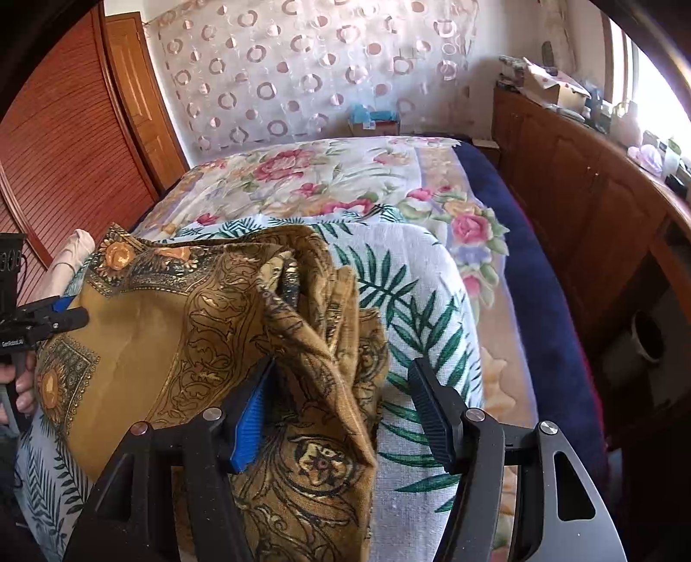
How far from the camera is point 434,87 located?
1.304 meters

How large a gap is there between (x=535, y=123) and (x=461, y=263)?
3.874 feet

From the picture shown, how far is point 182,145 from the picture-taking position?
172.8cm

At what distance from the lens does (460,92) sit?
1290 mm

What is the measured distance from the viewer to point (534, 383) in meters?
0.359

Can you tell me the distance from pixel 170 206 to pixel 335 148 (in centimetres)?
78.0

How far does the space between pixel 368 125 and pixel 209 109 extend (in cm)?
124.6

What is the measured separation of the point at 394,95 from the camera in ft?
4.604

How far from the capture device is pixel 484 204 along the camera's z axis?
0.683 metres

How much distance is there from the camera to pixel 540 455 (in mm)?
49

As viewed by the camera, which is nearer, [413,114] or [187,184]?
[187,184]

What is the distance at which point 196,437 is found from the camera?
6.1 cm

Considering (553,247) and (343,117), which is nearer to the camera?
(553,247)

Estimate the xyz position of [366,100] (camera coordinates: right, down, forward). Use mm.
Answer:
(148, -1317, 1465)

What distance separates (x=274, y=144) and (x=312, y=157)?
100.4cm

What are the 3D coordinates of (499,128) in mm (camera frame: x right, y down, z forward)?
(1056, -1138, 1339)

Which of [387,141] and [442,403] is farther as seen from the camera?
[387,141]
